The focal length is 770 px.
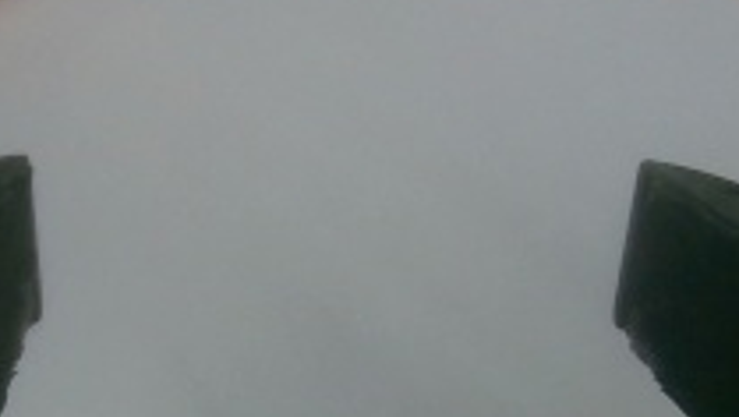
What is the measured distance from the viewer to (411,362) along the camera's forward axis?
21.7 centimetres

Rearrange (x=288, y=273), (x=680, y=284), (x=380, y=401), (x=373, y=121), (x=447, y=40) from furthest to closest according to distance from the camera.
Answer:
1. (x=447, y=40)
2. (x=373, y=121)
3. (x=288, y=273)
4. (x=380, y=401)
5. (x=680, y=284)

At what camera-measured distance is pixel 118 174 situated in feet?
0.814

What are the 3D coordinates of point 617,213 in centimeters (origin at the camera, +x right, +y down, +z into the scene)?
(7.5, 0.1, 25.2)

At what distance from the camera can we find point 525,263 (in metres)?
0.239

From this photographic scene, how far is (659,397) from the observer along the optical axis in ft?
0.713

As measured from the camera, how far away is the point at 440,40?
296 mm

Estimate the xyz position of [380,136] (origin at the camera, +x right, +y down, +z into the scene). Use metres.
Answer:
(0.003, -0.025, 0.266)

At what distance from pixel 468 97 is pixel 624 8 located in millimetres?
82

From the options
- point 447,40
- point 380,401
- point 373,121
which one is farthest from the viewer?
point 447,40

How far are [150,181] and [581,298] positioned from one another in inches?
5.39

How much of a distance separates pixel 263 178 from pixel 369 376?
7.5 centimetres

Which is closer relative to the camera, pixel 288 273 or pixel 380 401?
pixel 380 401

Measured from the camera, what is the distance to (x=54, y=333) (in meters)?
0.213

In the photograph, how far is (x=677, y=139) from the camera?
0.892 feet

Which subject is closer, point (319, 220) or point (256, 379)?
point (256, 379)

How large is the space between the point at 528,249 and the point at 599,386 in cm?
4.4

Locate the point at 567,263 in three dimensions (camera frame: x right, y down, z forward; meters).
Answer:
(0.057, 0.016, 0.240)

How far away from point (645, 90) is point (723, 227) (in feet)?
0.718

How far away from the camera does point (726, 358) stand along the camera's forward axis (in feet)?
0.274

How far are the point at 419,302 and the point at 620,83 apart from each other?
0.119 m

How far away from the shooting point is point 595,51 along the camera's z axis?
29.6 centimetres
